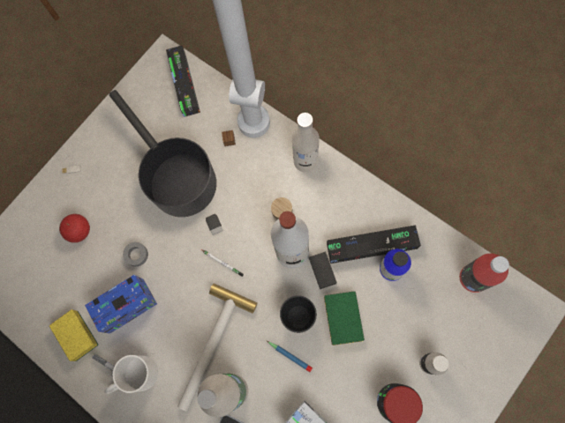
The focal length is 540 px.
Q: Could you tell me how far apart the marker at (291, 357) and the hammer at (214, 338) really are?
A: 17.4 centimeters
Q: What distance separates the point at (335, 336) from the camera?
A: 118.7 centimeters
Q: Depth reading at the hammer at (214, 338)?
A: 119.6 centimeters
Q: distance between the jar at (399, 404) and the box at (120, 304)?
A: 61.6 centimeters
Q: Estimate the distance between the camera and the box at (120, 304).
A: 117.6 centimeters
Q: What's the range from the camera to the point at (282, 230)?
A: 102.0 centimeters
